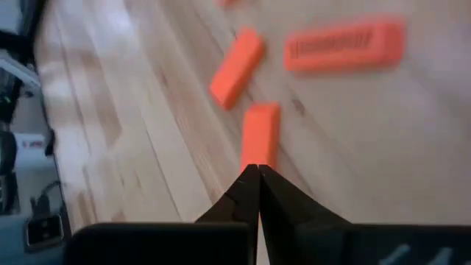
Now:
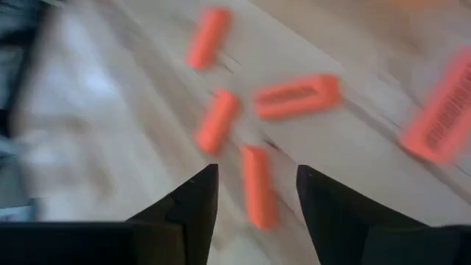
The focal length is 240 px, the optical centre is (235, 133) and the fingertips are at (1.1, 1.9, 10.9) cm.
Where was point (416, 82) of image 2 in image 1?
out of view
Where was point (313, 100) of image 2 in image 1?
[366, 54]
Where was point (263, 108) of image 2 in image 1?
[294, 59]
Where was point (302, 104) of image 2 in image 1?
[347, 57]
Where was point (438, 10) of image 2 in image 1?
out of view
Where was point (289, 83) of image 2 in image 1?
[335, 29]
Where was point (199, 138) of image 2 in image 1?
[212, 87]
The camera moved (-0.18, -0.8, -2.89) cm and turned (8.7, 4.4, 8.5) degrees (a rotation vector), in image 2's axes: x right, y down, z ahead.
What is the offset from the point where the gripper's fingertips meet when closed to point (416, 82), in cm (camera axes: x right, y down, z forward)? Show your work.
In image 1: out of view, so can't triangulate
Depth by eye: about 13.5 cm
Right of the camera = (x - centre x) * depth / focal length = (416 - 235) * 13.5 / 240 = 10.2 cm
Down from the camera = (y - centre y) * depth / focal length = (82 - 133) * 13.5 / 240 = -2.9 cm
From the fingertips = (right, down, depth) - fingertips = (10.2, -2.9, 13.5) - (1.1, 1.9, 10.9) = (9.1, -4.8, 2.6) cm
Would the fingertips close on that exact spot? no
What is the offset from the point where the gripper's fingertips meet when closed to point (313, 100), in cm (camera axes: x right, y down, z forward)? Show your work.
In image 1: (366, 54)
Lens distortion: small
Without the rotation = (366, 54) rotated by (-8.7, -4.4, -8.5) degrees = (329, 79)
Disparity in y = 79 - 100 = -21 px
Pixels from centre = 79 - 133 = -54 px
Depth = (focal length * move down - pixels from centre * move ahead) / disparity = (240 * (-0.8) - (-54) * (-2.89)) / (-21) = (-192 - 156.06) / (-21) = -348.06 / (-21) = 16.6 cm
Right of the camera = (x - centre x) * depth / focal length = (313 - 235) * 16.6 / 240 = 5.4 cm
Down from the camera = (y - centre y) * depth / focal length = (100 - 133) * 16.6 / 240 = -2.3 cm
From the fingertips = (right, down, depth) - fingertips = (5.4, -2.3, 16.6) - (1.1, 1.9, 10.9) = (4.3, -4.2, 5.7) cm
Would the fingertips close on that exact spot? no
